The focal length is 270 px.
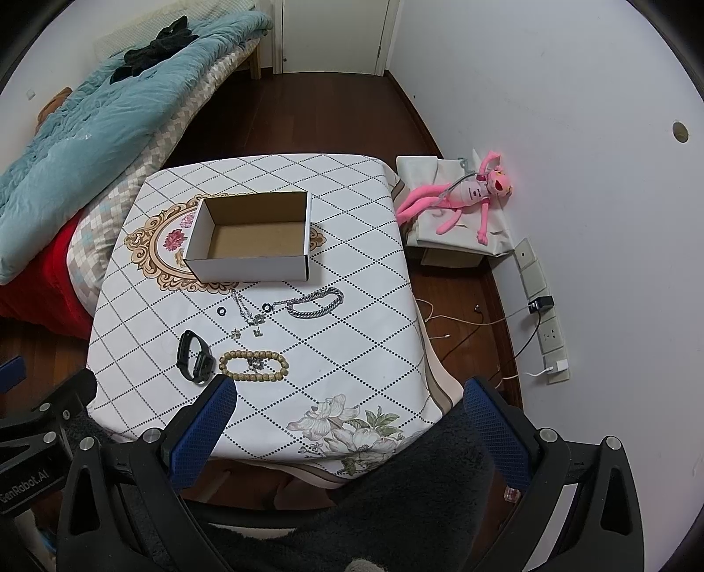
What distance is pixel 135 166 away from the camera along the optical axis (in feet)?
1.54

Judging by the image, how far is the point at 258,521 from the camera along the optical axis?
0.28 metres

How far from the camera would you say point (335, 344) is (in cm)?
36.9

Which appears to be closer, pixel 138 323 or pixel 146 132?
pixel 138 323

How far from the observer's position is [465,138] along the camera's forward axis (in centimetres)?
91.3

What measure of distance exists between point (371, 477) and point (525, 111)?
0.98 meters

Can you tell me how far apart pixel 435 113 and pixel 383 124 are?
34.5 cm

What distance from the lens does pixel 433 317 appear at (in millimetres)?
876

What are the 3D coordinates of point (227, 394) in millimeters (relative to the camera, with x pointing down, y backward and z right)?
(39, -98, -50)

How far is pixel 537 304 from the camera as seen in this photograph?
0.59 m

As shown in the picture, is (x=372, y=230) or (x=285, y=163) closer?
(x=372, y=230)

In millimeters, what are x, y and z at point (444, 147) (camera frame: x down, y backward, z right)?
(-730, -1109, 456)

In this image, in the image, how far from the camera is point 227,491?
561mm

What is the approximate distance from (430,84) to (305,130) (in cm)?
74.7

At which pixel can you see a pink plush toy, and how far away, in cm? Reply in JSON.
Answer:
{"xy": [467, 193], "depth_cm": 78.5}

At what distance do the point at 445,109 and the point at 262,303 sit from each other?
125.3 cm

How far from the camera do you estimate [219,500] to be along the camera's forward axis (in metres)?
0.54

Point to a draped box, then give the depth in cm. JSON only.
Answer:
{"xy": [422, 176], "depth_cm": 88.5}

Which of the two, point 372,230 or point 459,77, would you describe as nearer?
point 372,230
